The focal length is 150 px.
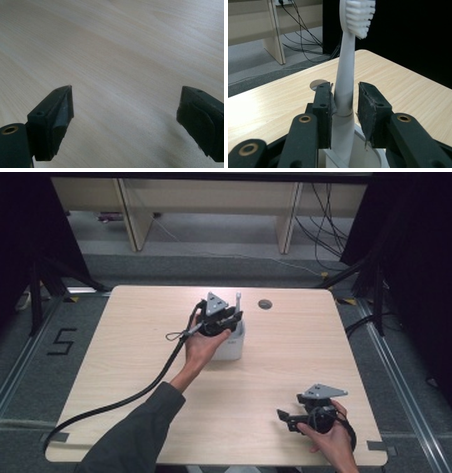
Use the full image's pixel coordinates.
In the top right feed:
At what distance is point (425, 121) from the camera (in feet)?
1.00

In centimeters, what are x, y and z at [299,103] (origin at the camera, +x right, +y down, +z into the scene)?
(-8.7, 4.1, 31.8)

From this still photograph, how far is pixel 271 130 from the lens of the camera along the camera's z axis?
0.854 ft

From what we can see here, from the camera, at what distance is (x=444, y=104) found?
0.35 metres

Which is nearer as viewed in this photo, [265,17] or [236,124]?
[236,124]

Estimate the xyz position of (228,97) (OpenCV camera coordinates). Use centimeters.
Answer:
(-89.1, 10.3, 116.3)

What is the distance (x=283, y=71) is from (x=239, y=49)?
764 millimetres

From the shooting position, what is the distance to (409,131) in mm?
64

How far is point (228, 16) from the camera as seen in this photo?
40.32 inches

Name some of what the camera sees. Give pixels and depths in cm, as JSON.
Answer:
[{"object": "white toothbrush", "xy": [346, 70], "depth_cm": 8.0}]

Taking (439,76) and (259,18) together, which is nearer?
(439,76)

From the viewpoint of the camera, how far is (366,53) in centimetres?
51.6

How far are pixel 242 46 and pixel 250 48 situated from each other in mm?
124

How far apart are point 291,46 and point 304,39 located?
194 millimetres

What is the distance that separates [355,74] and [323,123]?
0.35 m

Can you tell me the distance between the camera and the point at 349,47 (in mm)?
71

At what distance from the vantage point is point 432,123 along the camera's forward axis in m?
0.30

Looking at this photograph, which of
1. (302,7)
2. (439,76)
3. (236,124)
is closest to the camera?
(236,124)
